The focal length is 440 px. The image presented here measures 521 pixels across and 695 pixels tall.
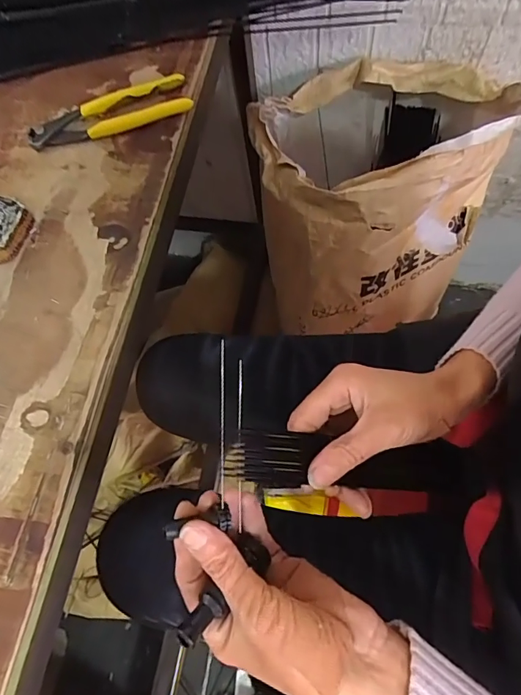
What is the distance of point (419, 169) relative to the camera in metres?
0.56

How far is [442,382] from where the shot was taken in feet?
1.00

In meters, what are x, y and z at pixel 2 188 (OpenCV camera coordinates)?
(-0.249, -0.154, 0.428)

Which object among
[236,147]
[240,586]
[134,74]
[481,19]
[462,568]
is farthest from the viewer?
[236,147]

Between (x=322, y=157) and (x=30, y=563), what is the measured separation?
0.77 meters

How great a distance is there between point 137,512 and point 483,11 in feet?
3.56

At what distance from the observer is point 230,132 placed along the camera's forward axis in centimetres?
82.3

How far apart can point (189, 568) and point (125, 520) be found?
0.83 meters

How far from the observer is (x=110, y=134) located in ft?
1.44

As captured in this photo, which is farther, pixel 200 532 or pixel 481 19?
pixel 481 19

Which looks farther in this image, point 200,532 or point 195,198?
point 195,198

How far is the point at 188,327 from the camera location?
1177 millimetres

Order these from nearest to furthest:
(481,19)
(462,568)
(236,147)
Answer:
1. (462,568)
2. (481,19)
3. (236,147)

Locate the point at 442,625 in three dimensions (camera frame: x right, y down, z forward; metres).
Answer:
(0.146, 0.223, 0.355)

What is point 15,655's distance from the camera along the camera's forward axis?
0.949 feet

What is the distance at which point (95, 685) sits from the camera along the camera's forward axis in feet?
2.95

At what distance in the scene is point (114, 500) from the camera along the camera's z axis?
1.01 m

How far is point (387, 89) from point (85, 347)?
586 millimetres

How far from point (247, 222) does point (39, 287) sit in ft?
2.39

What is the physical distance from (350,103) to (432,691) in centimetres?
73.6

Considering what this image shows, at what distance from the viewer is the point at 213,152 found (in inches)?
34.77

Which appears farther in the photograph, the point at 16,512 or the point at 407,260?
the point at 407,260

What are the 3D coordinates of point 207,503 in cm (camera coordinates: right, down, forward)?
(-3.2, 9.3, 26.5)
